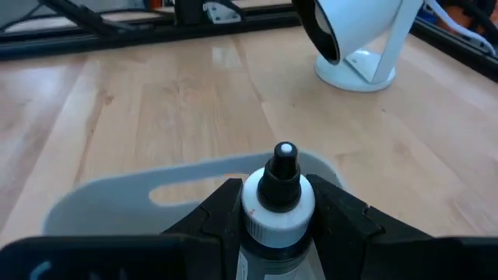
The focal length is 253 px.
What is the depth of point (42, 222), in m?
0.197
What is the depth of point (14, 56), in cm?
39.0
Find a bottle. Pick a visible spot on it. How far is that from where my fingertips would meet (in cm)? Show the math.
Where the fingertips would meet: at (274, 184), depth ≈ 10.9 cm
Bottle: at (278, 204), depth ≈ 8.5 cm
Forward = object depth - fingertip depth = 8.5 - 10.9 = -2.4 cm
Right of the fingertips ≈ -0.1 cm
Down from the fingertips ≈ 0.3 cm
Distance = sqrt(forward^2 + right^2 + down^2) = sqrt((-2.4)^2 + (-0.1)^2 + 0.3^2) = 2.4 cm
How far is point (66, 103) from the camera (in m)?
0.310
